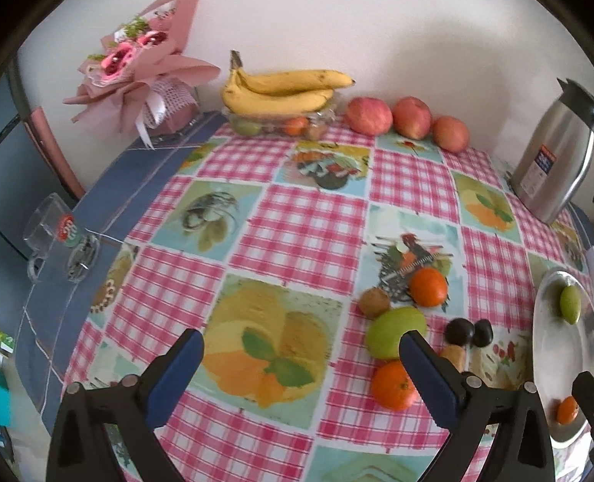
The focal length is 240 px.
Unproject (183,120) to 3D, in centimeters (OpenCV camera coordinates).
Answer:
(-24.0, -26.3, 41.6)

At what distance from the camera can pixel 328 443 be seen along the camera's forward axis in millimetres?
128

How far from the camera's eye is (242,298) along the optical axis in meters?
0.206

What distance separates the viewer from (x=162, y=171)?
347 millimetres

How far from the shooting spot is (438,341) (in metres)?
0.168

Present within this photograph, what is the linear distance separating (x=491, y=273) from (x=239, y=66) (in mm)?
480

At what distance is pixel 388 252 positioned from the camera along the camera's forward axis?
8.93 inches

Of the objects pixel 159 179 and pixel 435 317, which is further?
pixel 159 179

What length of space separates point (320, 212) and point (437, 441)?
0.855 ft

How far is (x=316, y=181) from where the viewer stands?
29.0 centimetres

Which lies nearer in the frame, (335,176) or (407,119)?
(335,176)

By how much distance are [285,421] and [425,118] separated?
0.455 metres

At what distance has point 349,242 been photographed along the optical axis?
0.776 ft

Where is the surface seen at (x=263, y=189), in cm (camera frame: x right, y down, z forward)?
(-4.2, -6.4, 28.9)

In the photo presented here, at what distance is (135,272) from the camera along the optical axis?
0.755 feet

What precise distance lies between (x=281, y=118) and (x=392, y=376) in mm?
355

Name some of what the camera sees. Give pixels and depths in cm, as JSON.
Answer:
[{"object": "tabletop", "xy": [307, 222], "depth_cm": 25.5}, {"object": "orange", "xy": [393, 381], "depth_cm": 13.0}, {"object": "small brown fruit", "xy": [373, 301], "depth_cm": 17.6}, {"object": "big green fruit", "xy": [395, 331], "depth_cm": 14.9}]

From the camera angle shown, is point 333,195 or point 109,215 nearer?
point 333,195
